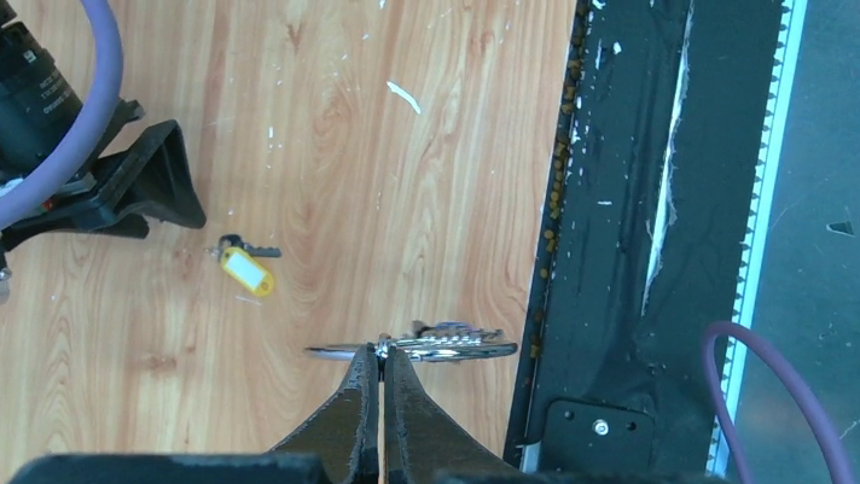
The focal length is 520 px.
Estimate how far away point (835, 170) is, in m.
0.32
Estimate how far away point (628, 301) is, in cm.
35.3
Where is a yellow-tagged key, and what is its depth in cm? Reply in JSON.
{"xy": [240, 264], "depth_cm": 40.9}
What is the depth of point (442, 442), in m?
0.08
